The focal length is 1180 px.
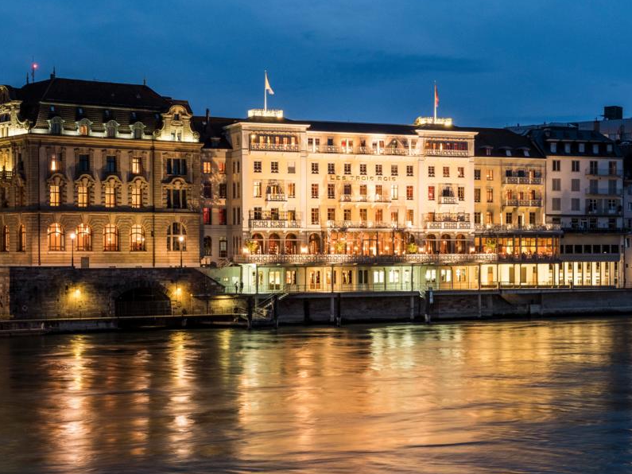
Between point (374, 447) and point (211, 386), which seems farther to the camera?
point (211, 386)

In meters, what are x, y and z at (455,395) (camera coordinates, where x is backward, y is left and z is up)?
(-61.95, -7.31, -8.30)

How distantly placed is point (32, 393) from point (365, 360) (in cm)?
2301

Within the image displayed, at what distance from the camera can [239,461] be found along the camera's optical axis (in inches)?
1779

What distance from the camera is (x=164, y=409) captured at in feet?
187

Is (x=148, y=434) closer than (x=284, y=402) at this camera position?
Yes

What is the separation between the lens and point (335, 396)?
61.1 m

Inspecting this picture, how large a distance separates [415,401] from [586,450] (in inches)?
533

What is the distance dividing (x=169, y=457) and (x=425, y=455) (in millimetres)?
10003

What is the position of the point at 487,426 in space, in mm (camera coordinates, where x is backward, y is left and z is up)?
(-52546, -7609, -8407)

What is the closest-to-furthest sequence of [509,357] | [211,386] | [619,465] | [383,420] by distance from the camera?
[619,465] < [383,420] < [211,386] < [509,357]

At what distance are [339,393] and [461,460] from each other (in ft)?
56.8

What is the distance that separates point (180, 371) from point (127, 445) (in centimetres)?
2254

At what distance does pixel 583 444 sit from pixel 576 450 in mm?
1404

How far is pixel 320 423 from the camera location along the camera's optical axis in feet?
174

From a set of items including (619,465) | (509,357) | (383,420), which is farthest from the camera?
(509,357)

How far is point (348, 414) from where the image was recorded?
182 feet

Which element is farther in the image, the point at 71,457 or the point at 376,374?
the point at 376,374

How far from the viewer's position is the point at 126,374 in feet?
225

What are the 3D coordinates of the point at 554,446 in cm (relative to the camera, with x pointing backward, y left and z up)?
(-4840, -972, -855)

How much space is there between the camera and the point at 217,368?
7199 cm

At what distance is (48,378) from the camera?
67035mm

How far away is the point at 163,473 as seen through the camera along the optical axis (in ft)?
142
